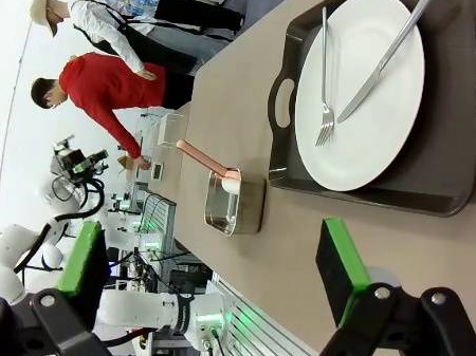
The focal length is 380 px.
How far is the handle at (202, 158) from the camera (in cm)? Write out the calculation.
Real span ≈ 11.0 cm
Edges: (177, 142), (226, 174)
Apparent span = √((226 − 177)² + (174 − 142)²) = 59 px
Depth = focal length × real span ÷ apparent span = 380 × 11.0 ÷ 59 = 70.8 cm
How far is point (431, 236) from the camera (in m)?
0.33
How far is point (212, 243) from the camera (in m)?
0.91
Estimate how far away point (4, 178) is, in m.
3.80
